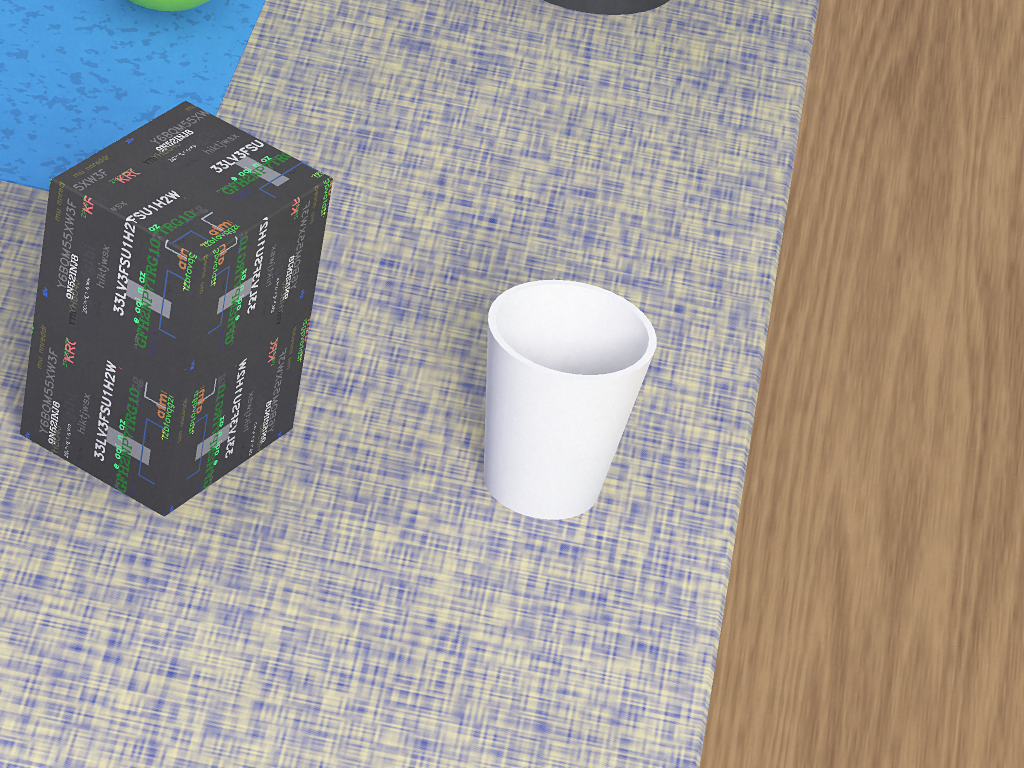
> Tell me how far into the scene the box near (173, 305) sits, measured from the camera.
approximately 1.75 m
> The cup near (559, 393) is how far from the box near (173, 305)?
approximately 0.15 m
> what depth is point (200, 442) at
approximately 1.80 m
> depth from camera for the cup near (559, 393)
approximately 1.79 m
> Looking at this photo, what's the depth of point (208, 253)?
approximately 1.74 m
